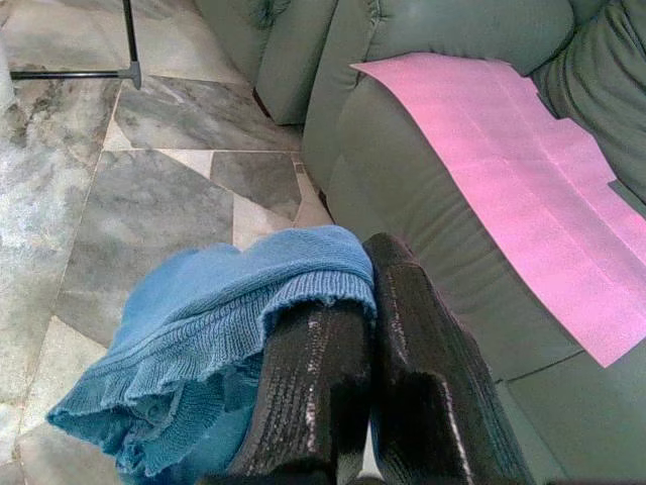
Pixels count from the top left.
1. How much distance lies between the pink cloth @ 505,171 and the spot at 558,141, point to point? No need to be exact. Don't use digits.
Eight inches
2. Which is the more distant of the spot at 264,332 and the pink cloth @ 505,171?
The pink cloth @ 505,171
3. Roughly how far is the spot at 412,213 from the spot at 40,109 in the actual scene? No need to be exact. Don't use digits.
Thirty-five inches
4. distance the spot at 519,118 and the spot at 264,332
No need to be exact. Don't use digits.
Thirty-three inches
5. The spot at 25,233 or the spot at 40,109, which one's closer?
The spot at 25,233
6. depth from camera for the spot at 405,38
No need to be exact. Don't use digits.
Twenty-seven inches
7. Camera-to-spot at 519,118 range? No need to be exact. Don't use digits.
Thirty inches
